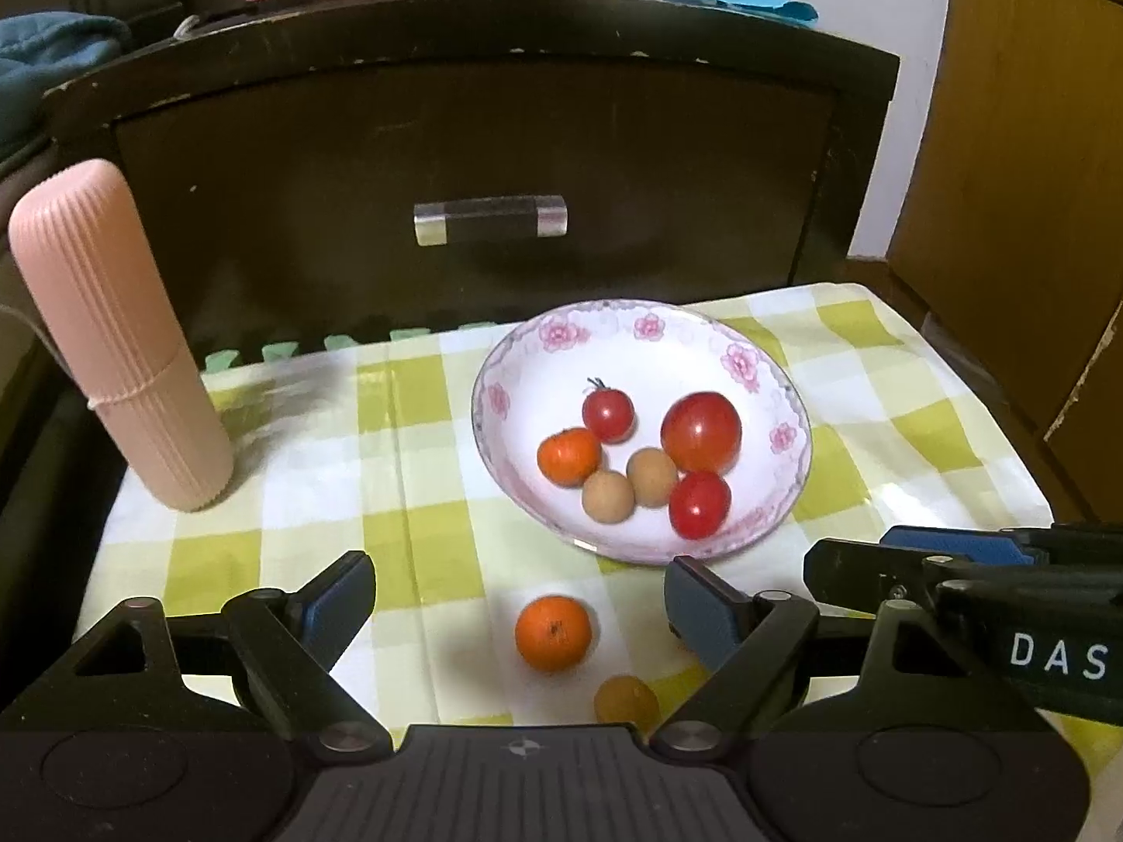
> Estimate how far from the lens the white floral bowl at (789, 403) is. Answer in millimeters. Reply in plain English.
From where the picture was taken, the white floral bowl at (789, 403) is about 307 millimeters away.
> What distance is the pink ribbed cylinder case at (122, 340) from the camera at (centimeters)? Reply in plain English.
Looking through the camera, the pink ribbed cylinder case at (122, 340) is about 20.3 centimeters away.
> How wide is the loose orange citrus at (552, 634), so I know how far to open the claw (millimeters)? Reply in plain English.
The real-world width of the loose orange citrus at (552, 634) is close to 34 millimeters.
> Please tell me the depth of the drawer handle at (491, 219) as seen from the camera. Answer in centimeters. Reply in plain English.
The distance from the camera to the drawer handle at (491, 219) is 32.6 centimeters.
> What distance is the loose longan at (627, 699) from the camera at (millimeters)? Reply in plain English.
In camera coordinates, the loose longan at (627, 699) has a depth of 216 millimeters.
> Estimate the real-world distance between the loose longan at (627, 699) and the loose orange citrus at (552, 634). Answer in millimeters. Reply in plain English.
distance from the loose longan at (627, 699) to the loose orange citrus at (552, 634) is roughly 42 millimeters
